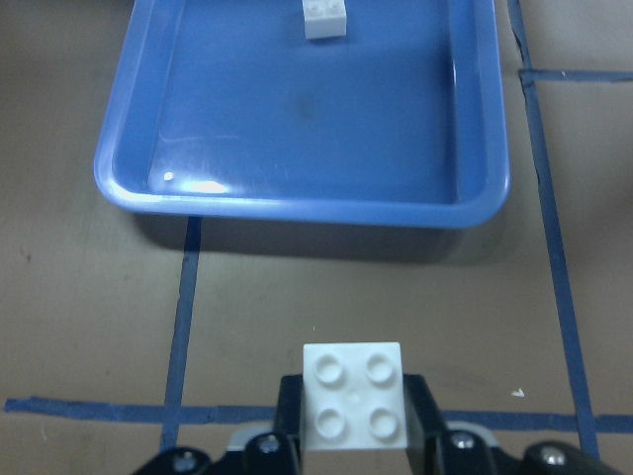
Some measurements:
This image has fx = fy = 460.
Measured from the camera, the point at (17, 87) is 35.9 centimeters away.
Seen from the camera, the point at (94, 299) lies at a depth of 29.6 centimeters.
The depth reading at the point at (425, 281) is 29.5 centimeters.
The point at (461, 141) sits 32.3 centimeters from the camera.
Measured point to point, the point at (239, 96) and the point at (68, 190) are 14.0 centimeters apart.
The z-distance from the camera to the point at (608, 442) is 25.9 centimeters.
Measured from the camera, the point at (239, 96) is 34.8 centimeters away.
